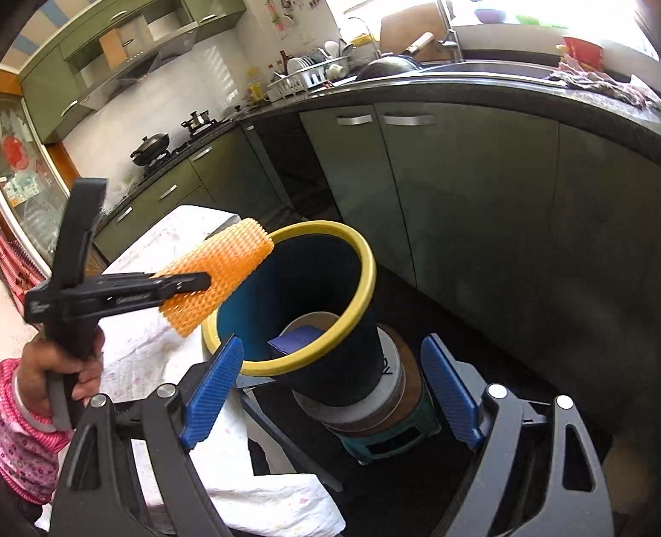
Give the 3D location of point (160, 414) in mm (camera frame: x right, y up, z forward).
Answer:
(-50, -43, 57)

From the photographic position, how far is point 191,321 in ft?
0.69

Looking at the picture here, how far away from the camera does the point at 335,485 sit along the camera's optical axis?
0.58 meters

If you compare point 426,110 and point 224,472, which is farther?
point 426,110

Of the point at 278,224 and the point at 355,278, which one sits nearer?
the point at 355,278

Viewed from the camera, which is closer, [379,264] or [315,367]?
[315,367]

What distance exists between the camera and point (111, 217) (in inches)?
48.12

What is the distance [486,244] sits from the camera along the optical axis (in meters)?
0.49

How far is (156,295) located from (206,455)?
0.492 ft

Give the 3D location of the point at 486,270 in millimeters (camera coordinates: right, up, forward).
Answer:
(369, -5, 543)

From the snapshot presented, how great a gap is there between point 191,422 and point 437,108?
1.676 ft

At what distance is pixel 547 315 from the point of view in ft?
1.39

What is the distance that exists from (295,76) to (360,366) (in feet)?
4.20

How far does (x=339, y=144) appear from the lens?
2.406 ft

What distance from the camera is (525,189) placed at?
1.075 ft

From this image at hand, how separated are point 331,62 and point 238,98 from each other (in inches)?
44.93

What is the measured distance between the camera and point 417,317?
89.9 cm

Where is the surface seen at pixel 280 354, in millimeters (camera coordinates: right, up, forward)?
(-68, -118, 342)

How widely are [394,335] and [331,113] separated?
0.60 metres

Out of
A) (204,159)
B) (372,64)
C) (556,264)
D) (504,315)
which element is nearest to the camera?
(556,264)

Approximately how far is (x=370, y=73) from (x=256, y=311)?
73.9 centimetres

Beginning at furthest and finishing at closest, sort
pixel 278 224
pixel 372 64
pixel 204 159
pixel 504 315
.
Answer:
pixel 278 224 > pixel 204 159 > pixel 372 64 > pixel 504 315

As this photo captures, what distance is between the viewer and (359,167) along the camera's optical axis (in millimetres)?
735
